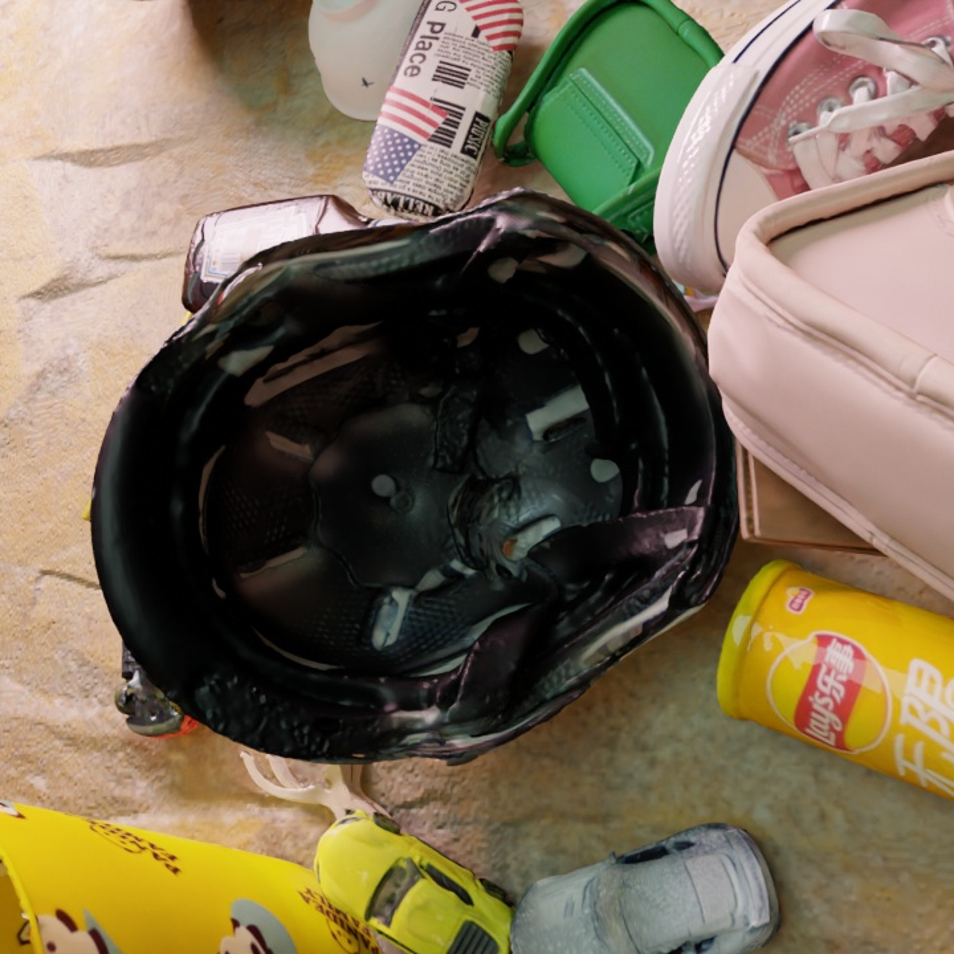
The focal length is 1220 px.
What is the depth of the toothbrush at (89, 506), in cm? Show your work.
Edge pixels: (186, 311), (82, 516)
True size across the line of sight ≈ 14.9 cm
Size in pixels = sqrt((186 - 82)^2 + (516 - 311)^2) = 230 px
Depth = focal length * true size / size in pixels = 1220 * 14.9 / 230 = 79.0 cm
